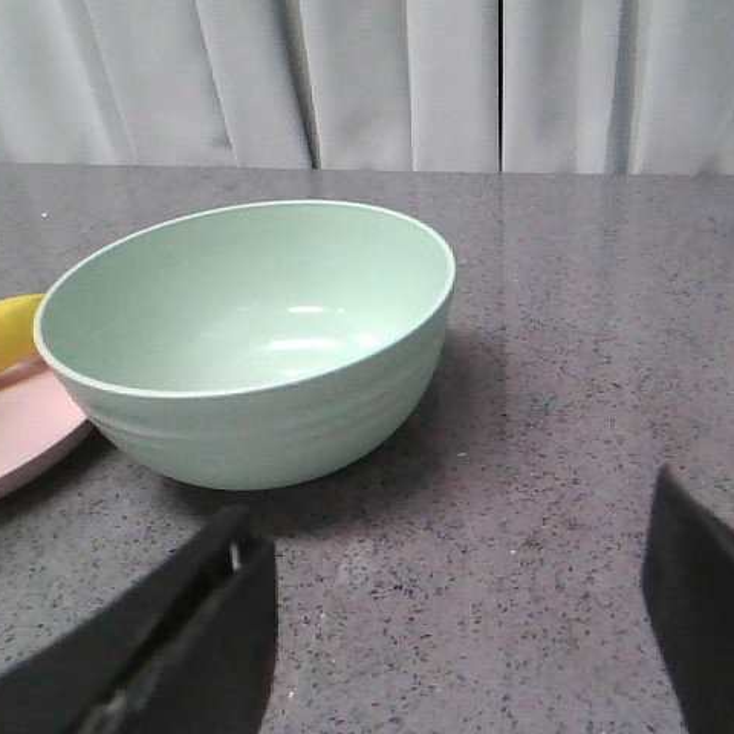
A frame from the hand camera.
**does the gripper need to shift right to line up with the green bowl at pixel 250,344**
No

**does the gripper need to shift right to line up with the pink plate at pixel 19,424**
No

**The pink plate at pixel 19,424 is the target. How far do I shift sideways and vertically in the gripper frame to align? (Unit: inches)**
9.7 inches left / 4.8 inches down

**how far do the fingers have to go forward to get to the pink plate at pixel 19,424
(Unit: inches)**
About 11.6 inches

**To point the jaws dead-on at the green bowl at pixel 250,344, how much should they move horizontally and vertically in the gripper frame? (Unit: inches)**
4.8 inches left / 3.5 inches down

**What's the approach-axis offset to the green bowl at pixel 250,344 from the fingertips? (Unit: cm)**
About 33.4 centimetres

